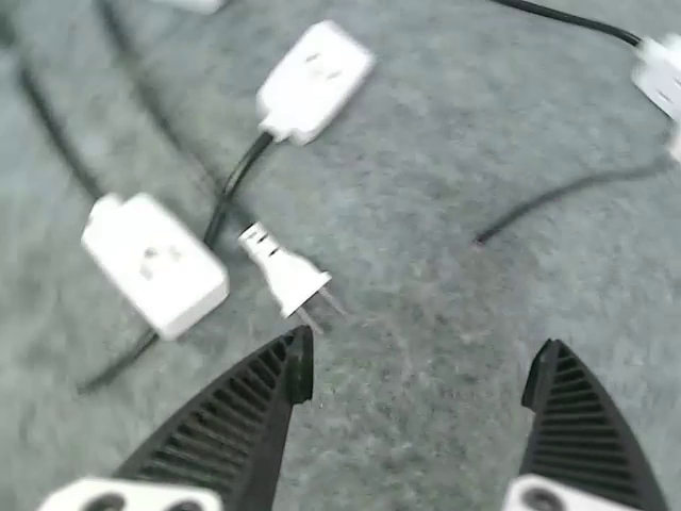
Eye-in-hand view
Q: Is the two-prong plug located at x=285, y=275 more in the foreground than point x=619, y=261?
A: yes
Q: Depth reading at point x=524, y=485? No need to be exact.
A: The distance from the camera to point x=524, y=485 is 3 inches.
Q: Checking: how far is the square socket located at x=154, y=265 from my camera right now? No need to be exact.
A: As far as I can tell, the square socket located at x=154, y=265 is 7 inches from the camera.
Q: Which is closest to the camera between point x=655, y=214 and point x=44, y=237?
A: Measured from the camera, the closer of point x=655, y=214 and point x=44, y=237 is point x=44, y=237.
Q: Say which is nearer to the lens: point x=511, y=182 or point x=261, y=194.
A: Of point x=261, y=194 and point x=511, y=182, the one nearer the lens is point x=261, y=194.
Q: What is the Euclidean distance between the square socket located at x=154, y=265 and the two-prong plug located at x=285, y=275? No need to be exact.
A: Measured in 3D, the distance from the square socket located at x=154, y=265 to the two-prong plug located at x=285, y=275 is 2 inches.
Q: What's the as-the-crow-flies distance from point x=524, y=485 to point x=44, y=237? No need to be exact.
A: Point x=524, y=485 and point x=44, y=237 sit about 7 inches from each other.
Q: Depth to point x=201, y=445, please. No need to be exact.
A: The range from the camera to point x=201, y=445 is 3 inches.
